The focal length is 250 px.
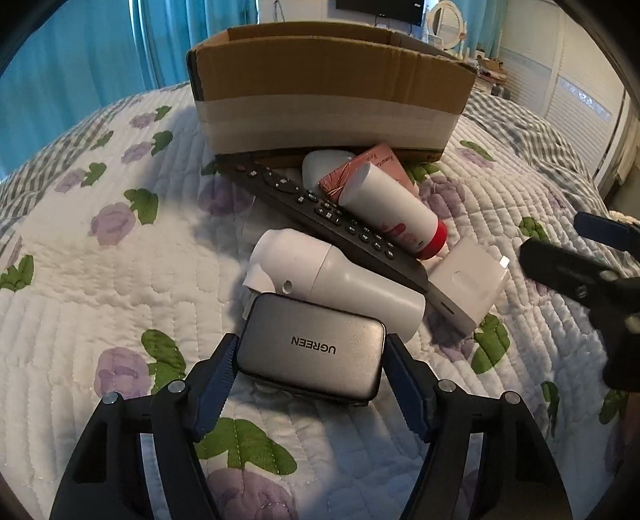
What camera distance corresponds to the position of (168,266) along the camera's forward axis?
5.64 inches

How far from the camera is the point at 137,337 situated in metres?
0.121

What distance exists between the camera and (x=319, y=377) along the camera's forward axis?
99 mm

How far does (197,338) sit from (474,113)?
20.44 inches

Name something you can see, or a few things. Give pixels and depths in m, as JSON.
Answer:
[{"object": "white bottle", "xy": [340, 276], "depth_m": 0.126}, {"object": "pink packet", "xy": [380, 160], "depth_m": 0.173}, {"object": "open cardboard box", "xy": [328, 88], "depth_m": 0.129}, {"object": "white plug adapter", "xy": [466, 286], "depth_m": 0.139}, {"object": "black remote", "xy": [328, 216], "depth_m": 0.142}, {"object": "grey UGREEN charger", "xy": [310, 352], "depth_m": 0.105}]

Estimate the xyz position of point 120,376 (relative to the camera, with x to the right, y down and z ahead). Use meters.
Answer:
(-0.112, 0.060, 0.104)

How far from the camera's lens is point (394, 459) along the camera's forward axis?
9.3 cm

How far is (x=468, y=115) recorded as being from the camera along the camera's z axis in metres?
0.283

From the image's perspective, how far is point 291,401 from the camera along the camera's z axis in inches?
4.60

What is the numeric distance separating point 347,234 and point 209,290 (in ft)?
0.298

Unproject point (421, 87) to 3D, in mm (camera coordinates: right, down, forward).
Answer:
(82, -137, 128)

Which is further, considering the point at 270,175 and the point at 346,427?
the point at 270,175

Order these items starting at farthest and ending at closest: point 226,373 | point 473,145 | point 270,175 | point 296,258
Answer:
point 473,145
point 270,175
point 296,258
point 226,373

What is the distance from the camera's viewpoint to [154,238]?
148 millimetres

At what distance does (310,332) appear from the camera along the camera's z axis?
0.110 m

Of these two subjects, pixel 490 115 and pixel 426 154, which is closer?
pixel 426 154

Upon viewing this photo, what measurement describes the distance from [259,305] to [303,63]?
146 millimetres

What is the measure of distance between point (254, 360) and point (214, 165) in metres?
0.181
